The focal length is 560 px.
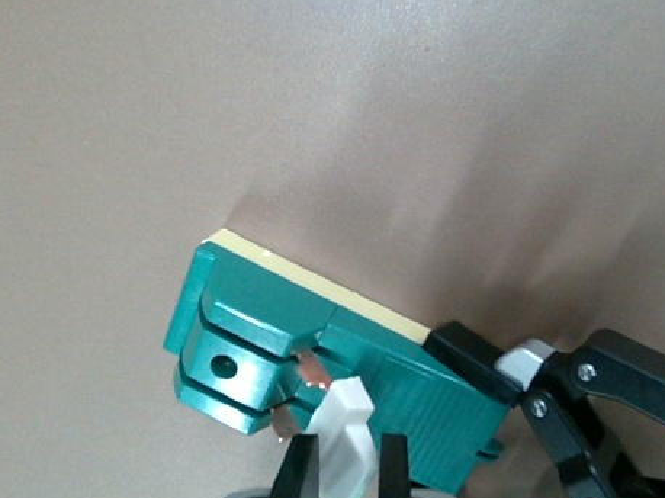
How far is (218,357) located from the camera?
0.579 ft

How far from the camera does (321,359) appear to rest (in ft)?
0.60

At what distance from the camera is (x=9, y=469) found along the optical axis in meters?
0.27

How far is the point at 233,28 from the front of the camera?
0.629 feet

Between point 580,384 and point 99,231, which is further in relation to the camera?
point 99,231

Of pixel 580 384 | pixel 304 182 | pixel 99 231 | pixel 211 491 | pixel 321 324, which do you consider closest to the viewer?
pixel 580 384

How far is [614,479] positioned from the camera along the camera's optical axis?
0.16 meters

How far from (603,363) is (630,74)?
0.09 meters

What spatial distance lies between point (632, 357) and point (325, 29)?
138 millimetres

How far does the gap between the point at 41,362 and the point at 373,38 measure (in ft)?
0.62

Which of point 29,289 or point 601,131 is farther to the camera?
point 29,289

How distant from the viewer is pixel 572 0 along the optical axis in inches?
6.54

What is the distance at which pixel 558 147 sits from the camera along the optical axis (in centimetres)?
17.8

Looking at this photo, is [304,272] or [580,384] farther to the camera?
[304,272]

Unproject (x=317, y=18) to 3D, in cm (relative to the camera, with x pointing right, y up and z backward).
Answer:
(-0.5, 7.5, -18.5)

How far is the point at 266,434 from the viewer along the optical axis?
0.23m

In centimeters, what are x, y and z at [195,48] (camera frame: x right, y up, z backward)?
(-4.6, 6.8, -19.6)

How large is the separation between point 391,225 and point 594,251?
0.230 ft

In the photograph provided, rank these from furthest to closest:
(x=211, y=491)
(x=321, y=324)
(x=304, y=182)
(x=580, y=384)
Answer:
(x=211, y=491), (x=304, y=182), (x=321, y=324), (x=580, y=384)

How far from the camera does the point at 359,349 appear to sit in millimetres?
180

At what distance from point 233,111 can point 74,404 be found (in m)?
0.15

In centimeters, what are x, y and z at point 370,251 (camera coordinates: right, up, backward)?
(1.4, -0.1, -20.1)

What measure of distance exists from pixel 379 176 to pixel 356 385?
0.236 ft
